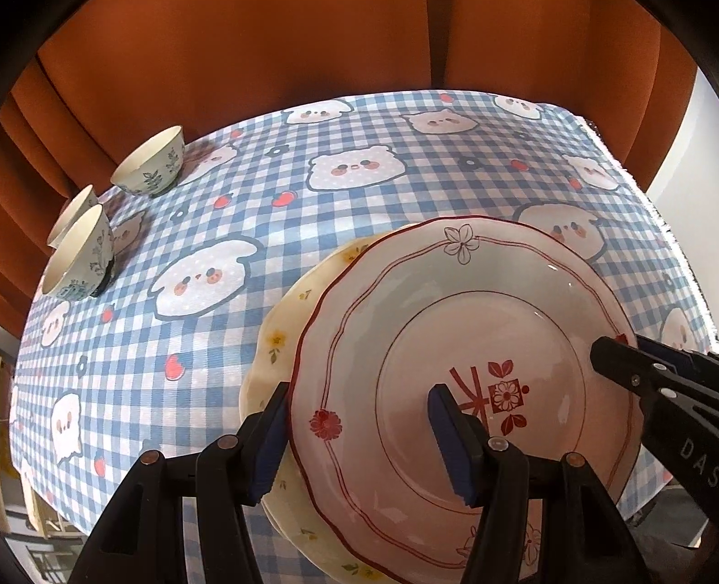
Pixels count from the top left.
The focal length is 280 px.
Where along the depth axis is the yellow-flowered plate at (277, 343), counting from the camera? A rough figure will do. 13 cm
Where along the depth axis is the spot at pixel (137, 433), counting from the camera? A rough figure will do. 15 cm
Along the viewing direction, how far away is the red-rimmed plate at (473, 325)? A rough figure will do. 13 cm
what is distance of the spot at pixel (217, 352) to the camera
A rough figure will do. 18 cm
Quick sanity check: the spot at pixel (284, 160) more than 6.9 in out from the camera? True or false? true
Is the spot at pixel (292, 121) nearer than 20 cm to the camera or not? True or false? false
